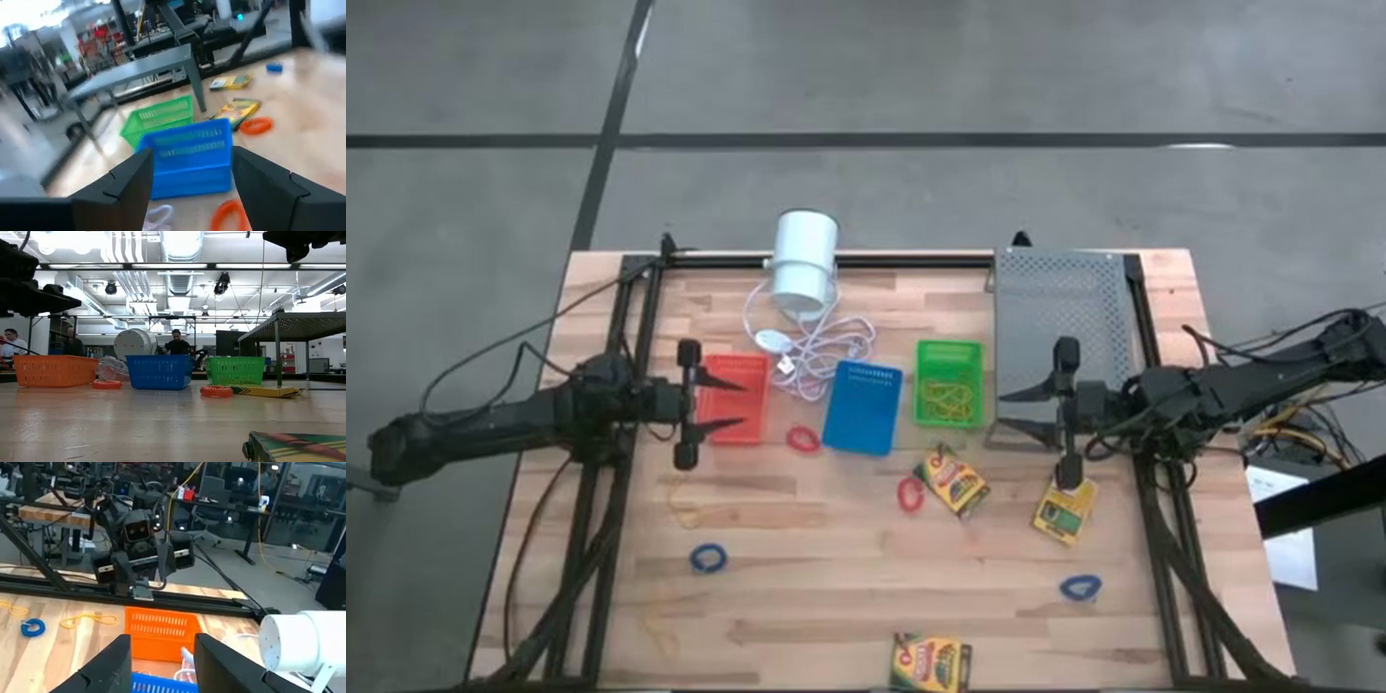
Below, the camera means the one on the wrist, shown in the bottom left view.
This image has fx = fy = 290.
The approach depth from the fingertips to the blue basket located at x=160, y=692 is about 25.7 cm.
